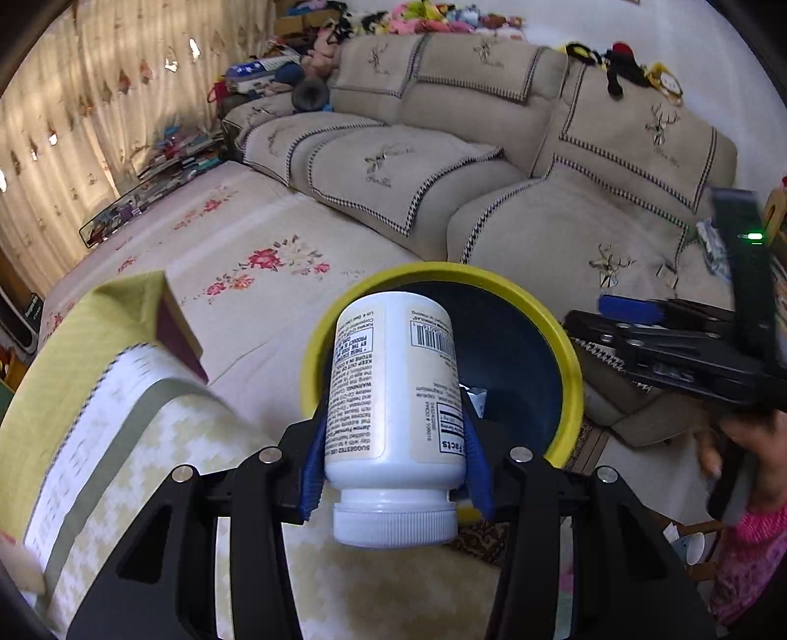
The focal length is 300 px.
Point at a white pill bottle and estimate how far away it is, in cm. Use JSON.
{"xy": [394, 438], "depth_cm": 8.1}
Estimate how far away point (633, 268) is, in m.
0.588
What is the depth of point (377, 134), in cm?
104.4
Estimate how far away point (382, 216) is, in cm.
94.1
